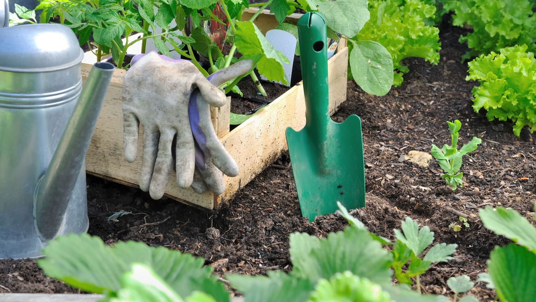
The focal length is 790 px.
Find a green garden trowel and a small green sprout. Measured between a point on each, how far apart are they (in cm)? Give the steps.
Green garden trowel: at (323, 136), depth ≈ 110.4 cm
Small green sprout: at (453, 156), depth ≈ 112.9 cm
Offset across the image ≈ 19.0 cm
Depth offset = 112.9 - 110.4 = 2.5 cm
Total distance = √(offset across the image² + depth offset²) = √(19.0² + 2.5²) = 19.2 cm
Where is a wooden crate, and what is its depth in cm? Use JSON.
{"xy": [238, 141], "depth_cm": 109.8}
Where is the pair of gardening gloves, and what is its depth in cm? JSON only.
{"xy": [176, 123], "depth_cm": 99.0}
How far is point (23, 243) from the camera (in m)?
0.978
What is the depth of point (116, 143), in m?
1.116
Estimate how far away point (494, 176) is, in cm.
122.2
